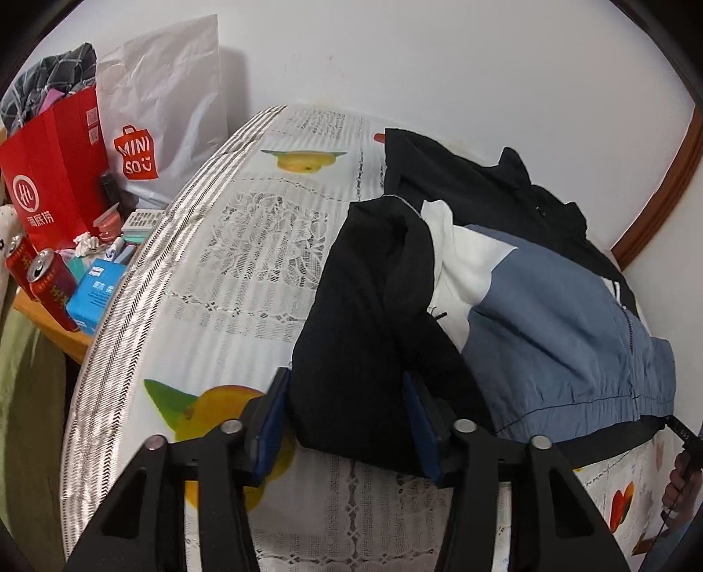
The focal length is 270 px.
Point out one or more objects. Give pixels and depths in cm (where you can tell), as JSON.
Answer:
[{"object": "bed", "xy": [246, 273], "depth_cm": 15.1}, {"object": "blue box", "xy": [95, 295]}]

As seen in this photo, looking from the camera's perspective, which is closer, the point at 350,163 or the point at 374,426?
the point at 374,426

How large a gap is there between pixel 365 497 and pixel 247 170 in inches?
9.90

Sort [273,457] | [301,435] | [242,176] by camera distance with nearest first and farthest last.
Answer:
[273,457], [301,435], [242,176]

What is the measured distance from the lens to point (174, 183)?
13.02 inches

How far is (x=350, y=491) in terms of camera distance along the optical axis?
10.1cm

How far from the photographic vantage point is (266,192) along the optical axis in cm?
19.5

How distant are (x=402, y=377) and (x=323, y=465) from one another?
54 millimetres

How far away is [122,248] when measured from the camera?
31.1 cm

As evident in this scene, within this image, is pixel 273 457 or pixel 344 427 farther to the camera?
pixel 344 427

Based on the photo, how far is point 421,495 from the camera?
105 millimetres

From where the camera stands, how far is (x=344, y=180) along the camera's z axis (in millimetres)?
231

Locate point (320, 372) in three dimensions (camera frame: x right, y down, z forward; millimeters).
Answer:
(-11, 28, 110)

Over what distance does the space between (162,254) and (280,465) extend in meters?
0.144

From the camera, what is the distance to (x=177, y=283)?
0.444ft

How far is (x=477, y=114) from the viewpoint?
0.339 m

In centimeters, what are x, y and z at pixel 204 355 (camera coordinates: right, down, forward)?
(-7.0, 2.5, 11.8)

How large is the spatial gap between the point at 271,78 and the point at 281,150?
0.229 metres
